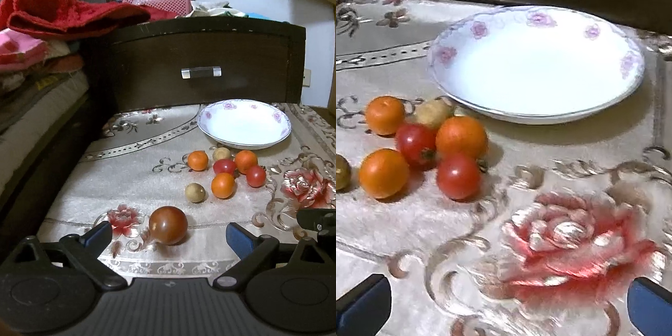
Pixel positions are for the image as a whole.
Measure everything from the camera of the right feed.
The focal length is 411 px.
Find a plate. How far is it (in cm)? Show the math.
Location: (537, 63)
Edge pixels: (429, 65), (645, 65)
Span in the image = 645 - 429 = 216 px
Physical span: about 17.4 cm
Distance from the camera = focal length * physical span / span in the image = 411 * 17.4 / 216 = 33.1 cm
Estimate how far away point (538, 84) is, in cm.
33.9
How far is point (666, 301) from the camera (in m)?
0.103
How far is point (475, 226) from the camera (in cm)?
24.7
